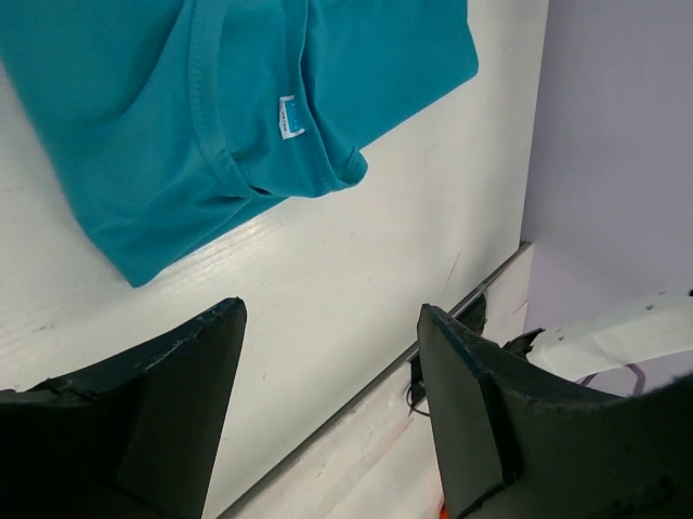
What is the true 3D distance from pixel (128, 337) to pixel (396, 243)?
approximately 284mm
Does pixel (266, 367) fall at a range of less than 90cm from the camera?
yes
